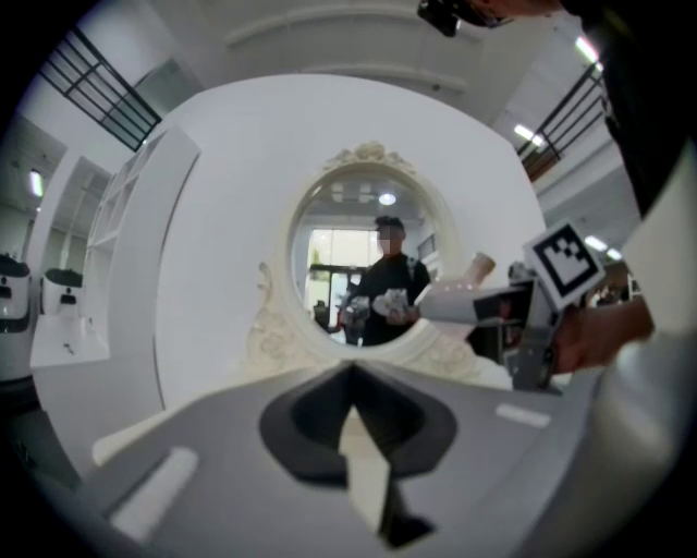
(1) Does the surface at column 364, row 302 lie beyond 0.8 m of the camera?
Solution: No.
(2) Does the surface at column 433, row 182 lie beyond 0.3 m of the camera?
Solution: Yes.
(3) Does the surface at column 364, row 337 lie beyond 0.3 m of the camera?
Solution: Yes.
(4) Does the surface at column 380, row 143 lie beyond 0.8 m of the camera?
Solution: No.
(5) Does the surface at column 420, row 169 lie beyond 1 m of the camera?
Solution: No.
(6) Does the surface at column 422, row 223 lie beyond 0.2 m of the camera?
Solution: Yes.
